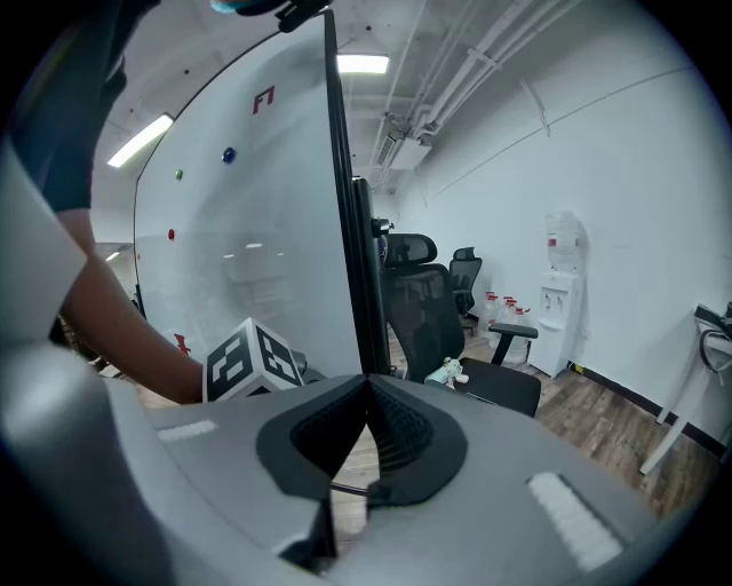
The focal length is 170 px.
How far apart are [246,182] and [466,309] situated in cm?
240.9

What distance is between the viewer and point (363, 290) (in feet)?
0.716

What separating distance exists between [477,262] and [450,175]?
1692 millimetres

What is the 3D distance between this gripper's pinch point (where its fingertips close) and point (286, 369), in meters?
0.072

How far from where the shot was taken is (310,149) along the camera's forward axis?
201 mm

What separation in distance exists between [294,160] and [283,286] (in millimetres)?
192

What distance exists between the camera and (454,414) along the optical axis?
0.057 metres

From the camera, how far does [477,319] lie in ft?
7.568

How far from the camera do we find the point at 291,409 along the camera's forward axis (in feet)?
0.199

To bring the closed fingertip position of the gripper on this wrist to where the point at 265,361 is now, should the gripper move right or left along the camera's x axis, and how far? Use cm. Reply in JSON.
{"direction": "left", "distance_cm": 6.8}

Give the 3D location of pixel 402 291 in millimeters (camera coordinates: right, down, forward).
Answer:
(172, 9, 853)

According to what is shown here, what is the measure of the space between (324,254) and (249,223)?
0.151 meters

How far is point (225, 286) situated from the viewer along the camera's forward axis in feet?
0.936

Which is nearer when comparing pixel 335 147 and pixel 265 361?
pixel 265 361

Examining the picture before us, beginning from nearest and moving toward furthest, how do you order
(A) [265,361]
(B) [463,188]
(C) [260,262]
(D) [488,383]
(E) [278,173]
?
(A) [265,361], (E) [278,173], (C) [260,262], (D) [488,383], (B) [463,188]

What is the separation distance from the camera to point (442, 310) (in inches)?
36.13

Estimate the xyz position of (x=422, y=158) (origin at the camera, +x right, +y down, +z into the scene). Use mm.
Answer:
(1136, -2715, 2993)

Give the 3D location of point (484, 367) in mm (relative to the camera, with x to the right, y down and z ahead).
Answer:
(658, 443, 820)

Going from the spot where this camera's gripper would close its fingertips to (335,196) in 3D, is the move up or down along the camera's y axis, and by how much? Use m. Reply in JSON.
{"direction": "up", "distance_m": 0.175}

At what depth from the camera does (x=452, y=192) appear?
257.3 centimetres

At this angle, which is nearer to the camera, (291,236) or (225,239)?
(291,236)

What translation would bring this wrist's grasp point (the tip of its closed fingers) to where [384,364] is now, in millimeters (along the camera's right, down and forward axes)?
(30, 50, 119)

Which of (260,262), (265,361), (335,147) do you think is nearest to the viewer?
(265,361)

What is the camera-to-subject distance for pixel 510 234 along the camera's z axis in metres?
1.640

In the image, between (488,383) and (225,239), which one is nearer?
(225,239)

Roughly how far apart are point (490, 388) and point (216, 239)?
1138 millimetres

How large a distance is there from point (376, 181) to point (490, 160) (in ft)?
9.726
